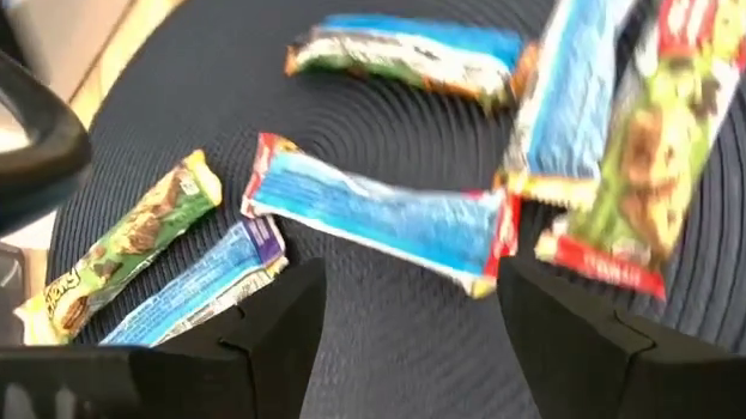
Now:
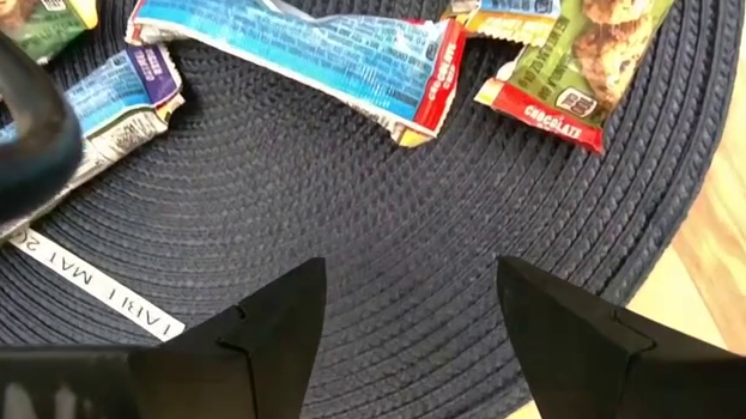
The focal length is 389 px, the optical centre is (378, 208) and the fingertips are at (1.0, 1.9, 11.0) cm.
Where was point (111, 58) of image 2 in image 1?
[231, 229]
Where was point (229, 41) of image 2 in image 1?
[325, 223]
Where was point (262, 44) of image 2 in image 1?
[352, 224]
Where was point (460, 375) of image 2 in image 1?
out of view
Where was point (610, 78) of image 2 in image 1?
[659, 229]
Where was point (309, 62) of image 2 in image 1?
[390, 236]
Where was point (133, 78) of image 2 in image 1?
[248, 245]
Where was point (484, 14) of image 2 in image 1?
[533, 178]
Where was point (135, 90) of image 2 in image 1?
[251, 255]
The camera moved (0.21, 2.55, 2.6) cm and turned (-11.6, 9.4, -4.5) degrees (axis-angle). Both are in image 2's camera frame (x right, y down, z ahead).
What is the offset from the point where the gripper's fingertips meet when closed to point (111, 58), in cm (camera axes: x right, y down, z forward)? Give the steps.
Match in image 1: (231, 229)
Lens distortion: small
Without the rotation = (231, 229) rotated by (11.6, -9.4, 4.5) degrees = (152, 133)
Parallax in y = 133 - 58 = 75 px
Pixels from centre = 133 - 208 = -75 px
Depth = (focal length * move down - pixels from centre * move ahead) / parallax = (389 * 2.55 - (-75) * 2.6) / 75 = (991.95 - (-195)) / 75 = 1186.95 / 75 = 15.8 cm
Right of the camera ≈ -11.0 cm
Down from the camera ≈ -6.3 cm
Offset = (right, down, depth) - fingertips = (-11.0, -6.3, 15.8) - (1.0, 1.9, 11.0) = (-12.0, -8.2, 4.8) cm
Between the fingers? no
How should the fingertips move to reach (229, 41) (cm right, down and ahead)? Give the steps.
Match in image 1: (325, 223)
Lens distortion: small
Without the rotation = (325, 223) rotated by (11.6, -9.4, 4.5) degrees = (259, 136)
Parallax in y = 136 - 41 = 95 px
Pixels from centre = 136 - 208 = -72 px
Depth = (focal length * move down - pixels from centre * move ahead) / parallax = (389 * 2.55 - (-72) * 2.6) / 95 = (991.95 - (-187.2)) / 95 = 1179.15 / 95 = 12.4 cm
Right of the camera = (x - centre x) * depth / focal length = (229 - 378) * 12.4 / 389 = -4.7 cm
Down from the camera = (y - centre y) * depth / focal length = (41 - 208) * 12.4 / 389 = -5.3 cm
Offset = (right, down, depth) - fingertips = (-4.7, -5.3, 12.4) - (1.0, 1.9, 11.0) = (-5.7, -7.2, 1.4) cm
Between the fingers? no
